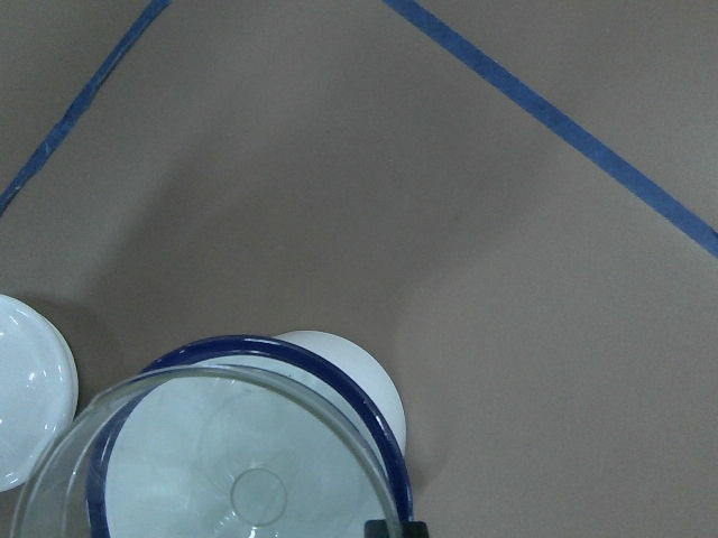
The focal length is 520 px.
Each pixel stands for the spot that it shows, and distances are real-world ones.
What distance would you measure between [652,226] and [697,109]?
60 mm

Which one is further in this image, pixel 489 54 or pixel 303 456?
pixel 489 54

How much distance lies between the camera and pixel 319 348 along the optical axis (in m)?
0.256

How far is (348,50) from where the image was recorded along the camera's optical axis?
27.1 cm

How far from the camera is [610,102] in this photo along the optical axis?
0.253 meters

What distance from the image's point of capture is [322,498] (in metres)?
0.180

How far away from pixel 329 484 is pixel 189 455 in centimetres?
5.2

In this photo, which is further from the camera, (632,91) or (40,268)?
(40,268)

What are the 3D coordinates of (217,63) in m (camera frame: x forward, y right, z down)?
(0.281, -0.077, -0.112)

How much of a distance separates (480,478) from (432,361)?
0.062m

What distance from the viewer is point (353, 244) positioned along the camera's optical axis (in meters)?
0.269

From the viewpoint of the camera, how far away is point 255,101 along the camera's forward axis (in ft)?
0.911

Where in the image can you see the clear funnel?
[226,470]

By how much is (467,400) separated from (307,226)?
0.120 metres

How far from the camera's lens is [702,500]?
0.799 feet

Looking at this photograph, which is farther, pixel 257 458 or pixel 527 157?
pixel 527 157

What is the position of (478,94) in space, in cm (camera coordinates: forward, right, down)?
(26.2, 6.0, -8.9)

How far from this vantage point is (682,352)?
0.808 ft
